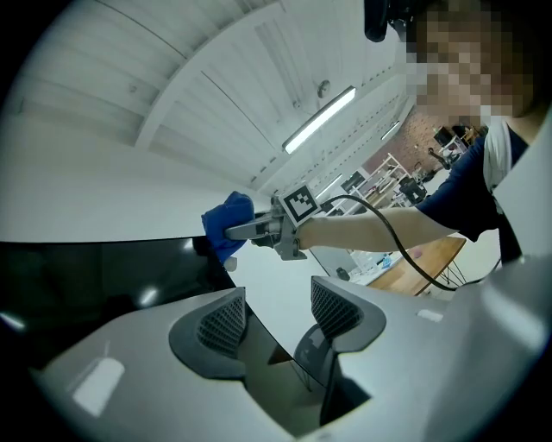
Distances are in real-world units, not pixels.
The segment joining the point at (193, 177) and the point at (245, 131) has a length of 778 mm.
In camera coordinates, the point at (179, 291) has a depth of 120 mm.
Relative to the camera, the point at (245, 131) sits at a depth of 1292 mm.
